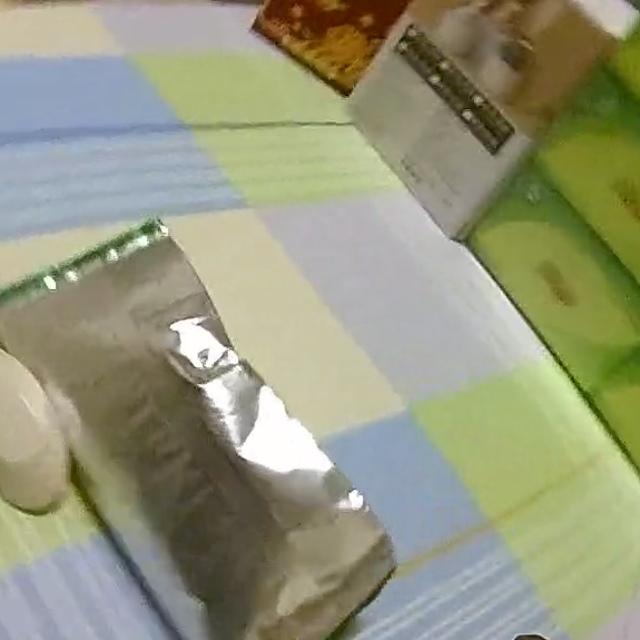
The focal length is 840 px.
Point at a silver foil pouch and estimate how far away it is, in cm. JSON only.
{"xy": [244, 533], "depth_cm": 28.3}
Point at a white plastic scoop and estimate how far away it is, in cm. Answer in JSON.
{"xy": [21, 448], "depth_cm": 29.6}
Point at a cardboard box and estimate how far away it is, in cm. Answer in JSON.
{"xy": [510, 20], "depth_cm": 44.1}
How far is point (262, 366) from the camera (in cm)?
38.9
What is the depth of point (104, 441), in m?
0.299
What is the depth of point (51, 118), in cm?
43.2
